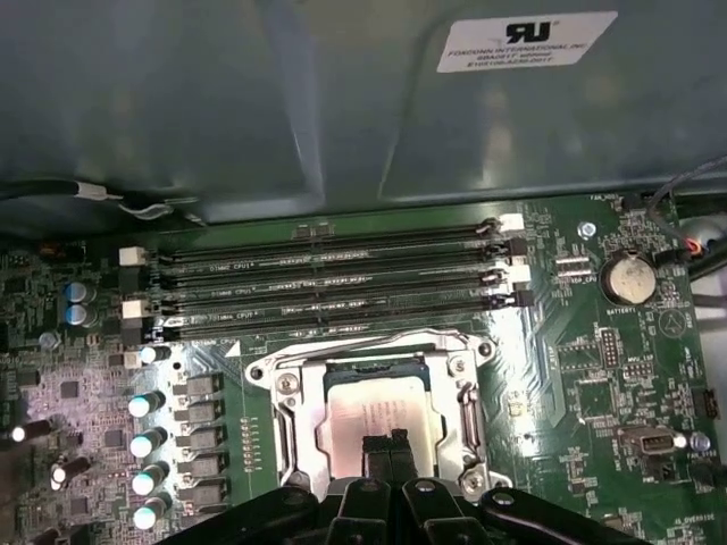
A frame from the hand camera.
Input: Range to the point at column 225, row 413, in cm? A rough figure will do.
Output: Around 18 cm.
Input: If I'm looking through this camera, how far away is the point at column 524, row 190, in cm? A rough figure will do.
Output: Looks like 19 cm.
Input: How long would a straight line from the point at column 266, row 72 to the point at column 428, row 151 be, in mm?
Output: I'd say 62 mm.
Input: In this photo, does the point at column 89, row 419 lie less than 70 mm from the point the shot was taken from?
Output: No
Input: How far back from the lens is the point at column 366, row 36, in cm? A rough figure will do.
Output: Approximately 8 cm.
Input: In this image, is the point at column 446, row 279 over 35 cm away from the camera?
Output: No
